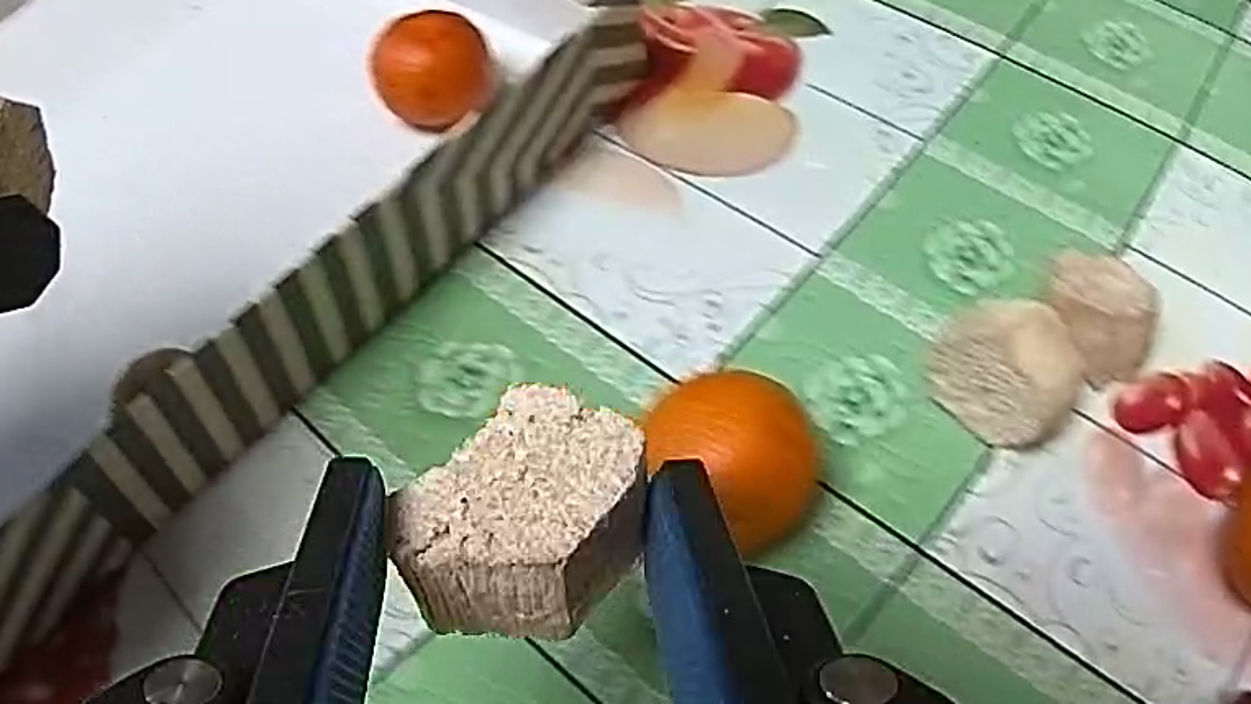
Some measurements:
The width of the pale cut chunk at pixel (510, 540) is 1.3 inches.
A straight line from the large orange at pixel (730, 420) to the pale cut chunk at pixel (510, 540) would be 2.6 inches long.
